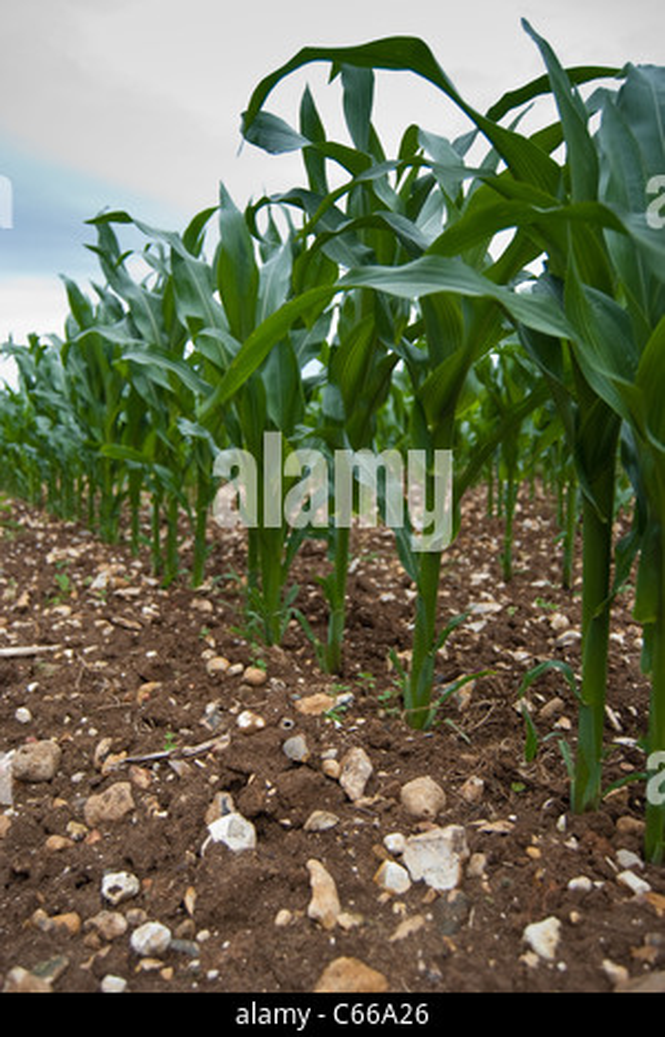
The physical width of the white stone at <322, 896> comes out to 2.1 cm.
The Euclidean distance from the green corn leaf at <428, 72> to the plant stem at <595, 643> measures 49.5 cm.
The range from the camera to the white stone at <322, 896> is 80.1 cm.
